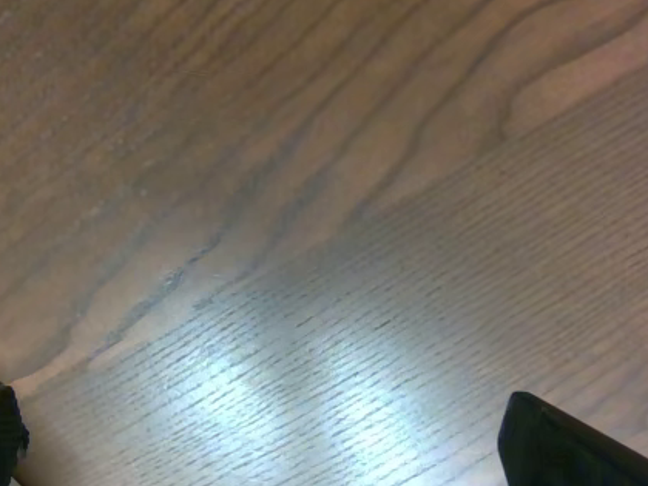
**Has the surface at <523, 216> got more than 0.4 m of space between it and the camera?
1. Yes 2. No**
2.

